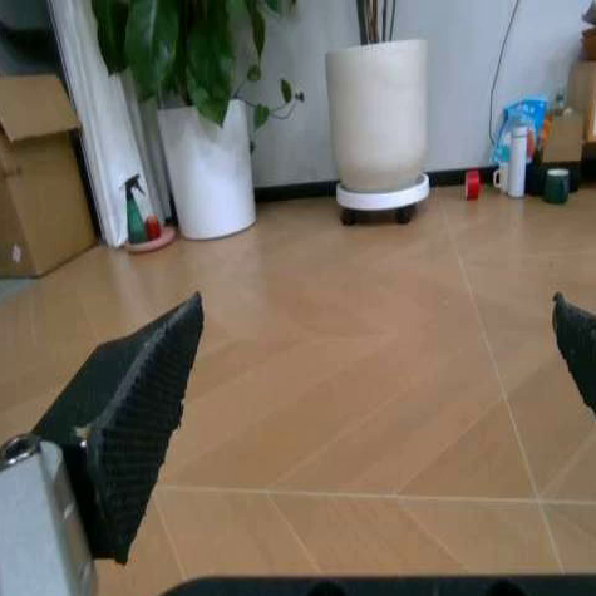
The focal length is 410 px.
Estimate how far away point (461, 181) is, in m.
2.043
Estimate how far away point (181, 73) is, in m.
1.606
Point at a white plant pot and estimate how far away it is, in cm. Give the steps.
Position in the image: (207, 156)
Edges: (169, 176), (250, 166)
Size in the image = sqrt((250 - 169)^2 + (176 - 166)^2) = 82 px
Actual size: about 34.4 cm
Distance from the camera = focal length * actual size / size in the image = 410 * 34.4 / 82 = 172.0 cm
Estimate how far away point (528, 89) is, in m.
1.873
